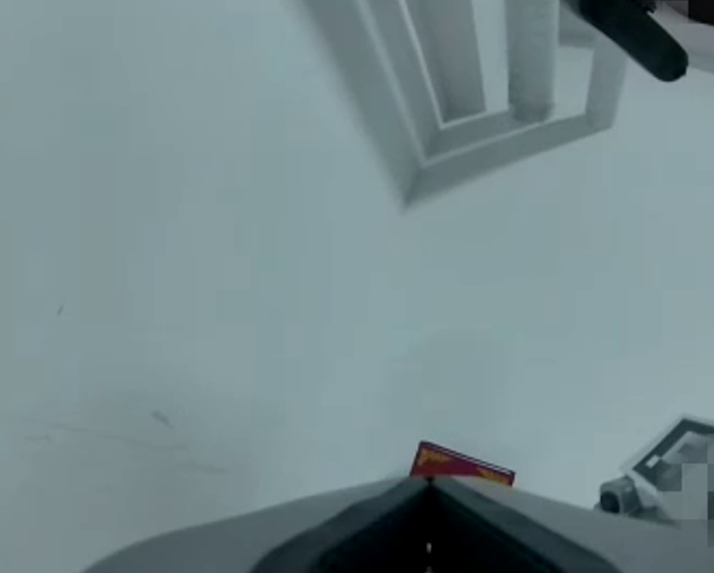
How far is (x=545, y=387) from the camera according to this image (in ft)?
1.762

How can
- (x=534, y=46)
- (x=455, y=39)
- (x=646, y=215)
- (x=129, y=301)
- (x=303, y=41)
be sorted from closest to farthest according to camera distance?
(x=129, y=301) → (x=303, y=41) → (x=646, y=215) → (x=534, y=46) → (x=455, y=39)

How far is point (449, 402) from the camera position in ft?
2.009

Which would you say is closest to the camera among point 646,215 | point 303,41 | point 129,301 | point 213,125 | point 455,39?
point 129,301

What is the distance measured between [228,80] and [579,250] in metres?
0.726

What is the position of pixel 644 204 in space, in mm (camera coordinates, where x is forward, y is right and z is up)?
(584, 673, 220)

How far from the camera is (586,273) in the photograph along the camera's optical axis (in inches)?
23.22

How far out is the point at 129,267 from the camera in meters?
0.356

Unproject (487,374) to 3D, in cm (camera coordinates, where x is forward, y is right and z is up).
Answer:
(60.0, 26.2, -17.8)

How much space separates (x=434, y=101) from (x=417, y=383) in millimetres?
811

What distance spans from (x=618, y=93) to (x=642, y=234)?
1.370 ft

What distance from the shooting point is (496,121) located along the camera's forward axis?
0.887m

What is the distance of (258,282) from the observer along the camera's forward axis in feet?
1.729

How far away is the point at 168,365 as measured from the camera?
1.366ft

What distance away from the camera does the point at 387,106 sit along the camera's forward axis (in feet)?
2.320

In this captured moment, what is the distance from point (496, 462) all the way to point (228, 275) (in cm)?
57.1

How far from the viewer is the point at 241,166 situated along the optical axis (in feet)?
1.491

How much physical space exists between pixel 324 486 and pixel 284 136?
694 mm

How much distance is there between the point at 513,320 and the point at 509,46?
714 mm

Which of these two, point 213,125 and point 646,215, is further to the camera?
point 646,215

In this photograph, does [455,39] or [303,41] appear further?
[455,39]

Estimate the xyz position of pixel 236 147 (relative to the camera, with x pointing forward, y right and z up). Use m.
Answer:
(0.440, -0.170, 0.193)

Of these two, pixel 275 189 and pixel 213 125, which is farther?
pixel 275 189
